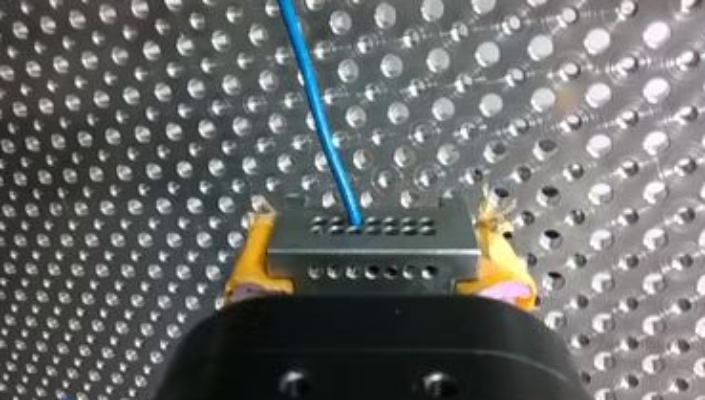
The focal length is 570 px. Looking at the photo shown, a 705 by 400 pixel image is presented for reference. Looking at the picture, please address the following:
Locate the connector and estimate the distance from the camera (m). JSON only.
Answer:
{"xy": [369, 240], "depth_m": 0.120}

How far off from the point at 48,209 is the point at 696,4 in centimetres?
34.7

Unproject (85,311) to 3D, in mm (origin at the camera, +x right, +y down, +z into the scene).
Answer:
(-171, 71, 374)

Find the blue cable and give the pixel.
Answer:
(312,88)

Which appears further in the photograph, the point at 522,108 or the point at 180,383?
the point at 522,108

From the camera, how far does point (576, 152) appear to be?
228mm

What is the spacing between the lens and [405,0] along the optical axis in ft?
0.76

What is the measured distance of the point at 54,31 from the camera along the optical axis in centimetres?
30.1

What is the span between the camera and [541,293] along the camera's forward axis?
0.837ft

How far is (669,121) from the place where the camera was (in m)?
0.21

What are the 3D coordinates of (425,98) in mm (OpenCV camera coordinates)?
(31, -43, 242)

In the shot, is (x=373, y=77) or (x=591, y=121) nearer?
(x=591, y=121)

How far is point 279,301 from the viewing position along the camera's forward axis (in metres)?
0.09

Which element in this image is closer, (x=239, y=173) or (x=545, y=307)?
(x=545, y=307)

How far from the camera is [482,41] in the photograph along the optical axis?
22.5 cm

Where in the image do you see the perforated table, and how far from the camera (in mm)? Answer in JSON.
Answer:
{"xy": [587, 110], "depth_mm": 221}

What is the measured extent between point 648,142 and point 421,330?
6.92 inches

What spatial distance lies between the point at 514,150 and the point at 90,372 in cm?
32.5

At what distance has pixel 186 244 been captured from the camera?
0.32m

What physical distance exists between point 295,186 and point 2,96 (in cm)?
18.4
